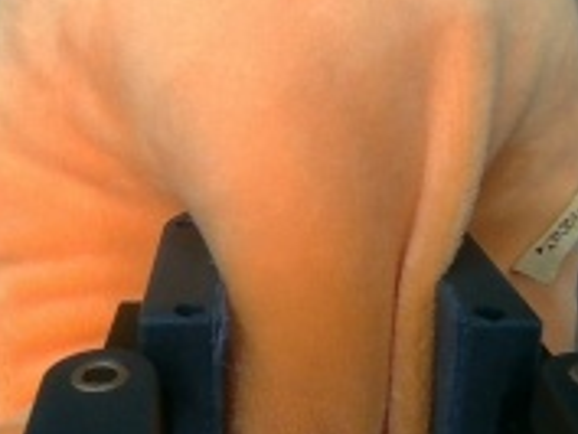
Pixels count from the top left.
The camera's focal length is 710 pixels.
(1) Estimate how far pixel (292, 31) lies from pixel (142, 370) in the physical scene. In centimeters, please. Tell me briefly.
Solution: The vector from pixel (142, 370) to pixel (292, 31) has a length of 3.9 centimeters.
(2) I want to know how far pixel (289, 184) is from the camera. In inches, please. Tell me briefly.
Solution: Pixel (289, 184) is at a depth of 3.1 inches.
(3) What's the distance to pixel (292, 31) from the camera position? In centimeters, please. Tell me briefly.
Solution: Pixel (292, 31) lies at roughly 7.7 centimeters from the camera.
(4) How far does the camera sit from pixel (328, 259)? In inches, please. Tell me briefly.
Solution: Seen from the camera, pixel (328, 259) lies at a depth of 3.2 inches.
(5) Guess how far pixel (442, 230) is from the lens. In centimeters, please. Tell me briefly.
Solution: Looking through the camera, pixel (442, 230) is about 8.5 centimeters away.
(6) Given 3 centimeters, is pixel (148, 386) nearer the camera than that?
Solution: No
